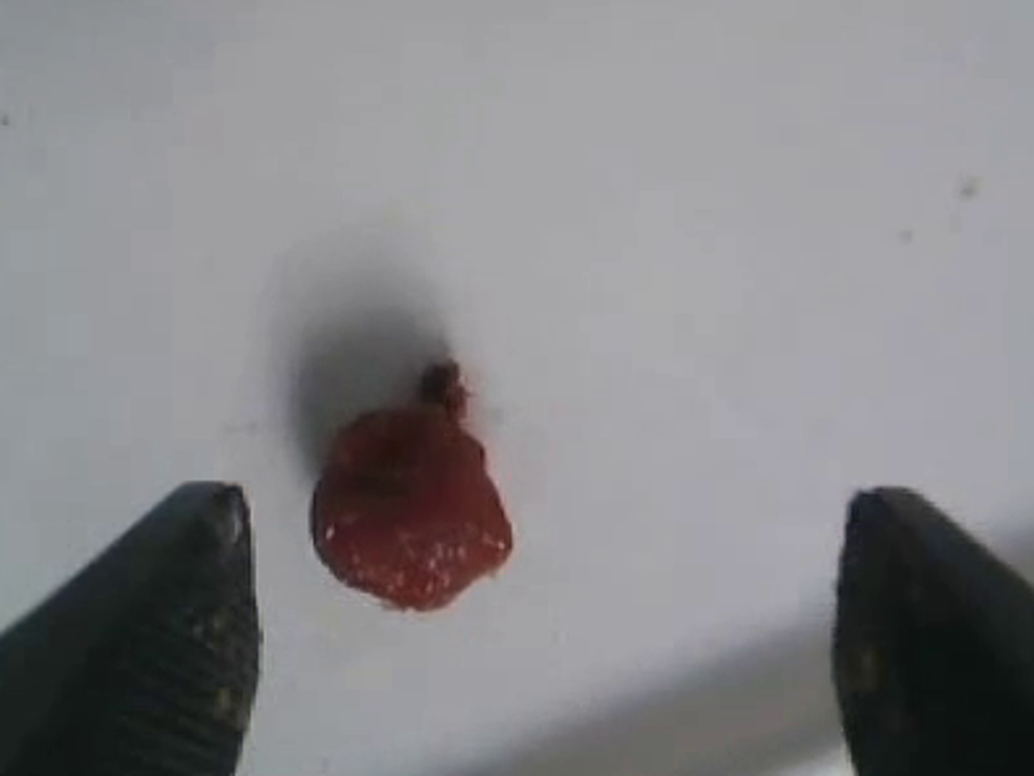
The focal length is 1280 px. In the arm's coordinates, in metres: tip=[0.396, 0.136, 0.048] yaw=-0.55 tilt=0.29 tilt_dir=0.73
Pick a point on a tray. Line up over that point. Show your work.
Tray: at (231, 30)
Spot straight below the gripper: (492, 406)
Error right in the image ≈ -0.037 m
Error up in the image ≈ 0.052 m
Image right, in the arm's axes = (cos(yaw), sin(yaw)) = (cos(-0.55), sin(-0.55)) = (0.853, -0.523)
Image up, in the arm's axes = (-sin(yaw), cos(yaw)) = (0.523, 0.853)
Move = error right × image right + error up × image up = -0.037 × (0.853, -0.523) + 0.052 × (0.523, 0.853) = (-0.004, 0.064) m
New position = tip + move = (0.396, 0.136) + (-0.004, 0.064) = (0.392, 0.200) m
Distance to move = √((-0.004)² + 0.064²) = 0.064 m
Lined up before the move (within 0.02 m)? 0.064 ≥ 0.02, so no
